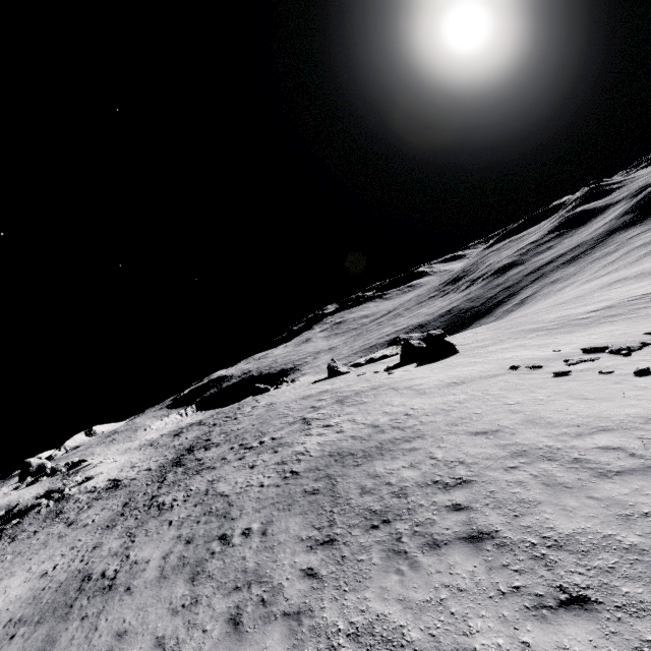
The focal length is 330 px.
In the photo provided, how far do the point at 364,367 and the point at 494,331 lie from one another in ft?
61.3

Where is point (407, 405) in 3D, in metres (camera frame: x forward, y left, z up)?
(17.77, -4.47, -4.36)

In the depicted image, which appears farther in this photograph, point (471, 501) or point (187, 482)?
point (187, 482)

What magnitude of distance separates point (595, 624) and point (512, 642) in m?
1.19

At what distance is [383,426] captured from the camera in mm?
16000

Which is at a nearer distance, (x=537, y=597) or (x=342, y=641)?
(x=537, y=597)

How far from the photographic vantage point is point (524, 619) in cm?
510

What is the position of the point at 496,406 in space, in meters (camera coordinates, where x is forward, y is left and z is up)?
(13.56, -7.14, -3.37)

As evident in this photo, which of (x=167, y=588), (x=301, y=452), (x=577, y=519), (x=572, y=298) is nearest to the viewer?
(x=577, y=519)

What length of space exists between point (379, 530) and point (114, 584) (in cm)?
1130

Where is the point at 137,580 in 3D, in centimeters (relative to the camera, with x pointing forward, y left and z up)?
(1198, 691, -938)

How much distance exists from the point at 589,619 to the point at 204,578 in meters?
9.91

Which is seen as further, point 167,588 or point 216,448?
point 216,448

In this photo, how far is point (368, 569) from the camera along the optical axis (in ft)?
24.7

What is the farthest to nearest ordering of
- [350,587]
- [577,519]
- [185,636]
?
[185,636]
[350,587]
[577,519]

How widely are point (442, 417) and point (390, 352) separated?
41477mm

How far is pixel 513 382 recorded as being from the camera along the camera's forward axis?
16.4 m

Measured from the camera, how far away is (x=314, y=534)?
31.9ft

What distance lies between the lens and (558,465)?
8359 millimetres

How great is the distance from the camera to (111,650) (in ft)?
28.8

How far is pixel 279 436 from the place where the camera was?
72.7 feet

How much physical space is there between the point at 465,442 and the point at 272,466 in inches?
404

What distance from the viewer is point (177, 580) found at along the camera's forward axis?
35.0 feet
